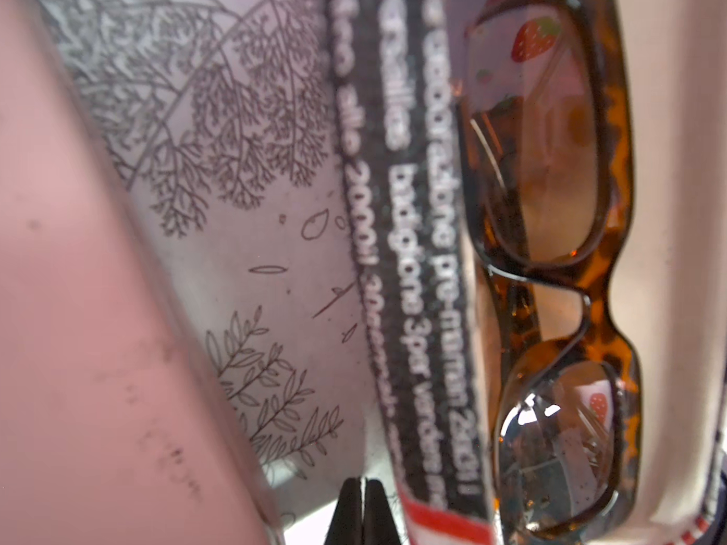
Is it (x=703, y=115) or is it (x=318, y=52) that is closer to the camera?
(x=703, y=115)

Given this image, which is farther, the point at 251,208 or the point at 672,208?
the point at 251,208

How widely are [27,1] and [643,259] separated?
0.11 m

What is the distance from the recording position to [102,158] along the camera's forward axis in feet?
0.22

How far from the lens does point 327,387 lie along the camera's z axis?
0.304 ft

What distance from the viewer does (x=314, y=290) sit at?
0.09 metres

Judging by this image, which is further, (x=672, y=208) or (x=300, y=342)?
(x=300, y=342)

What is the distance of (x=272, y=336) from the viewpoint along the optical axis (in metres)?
0.09

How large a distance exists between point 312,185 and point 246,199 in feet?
0.05

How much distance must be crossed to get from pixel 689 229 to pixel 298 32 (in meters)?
0.08

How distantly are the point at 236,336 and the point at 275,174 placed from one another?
0.117 feet

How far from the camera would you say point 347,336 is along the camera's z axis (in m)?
0.09

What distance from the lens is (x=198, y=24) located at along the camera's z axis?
7.1 cm

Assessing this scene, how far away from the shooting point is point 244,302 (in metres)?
0.08

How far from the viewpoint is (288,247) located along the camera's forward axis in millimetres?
84

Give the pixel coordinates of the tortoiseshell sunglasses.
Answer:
[555, 271]

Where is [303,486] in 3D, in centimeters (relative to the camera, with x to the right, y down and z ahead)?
(-1.6, 5.4, 9.3)

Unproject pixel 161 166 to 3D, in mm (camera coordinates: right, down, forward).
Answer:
(-40, -19, 71)
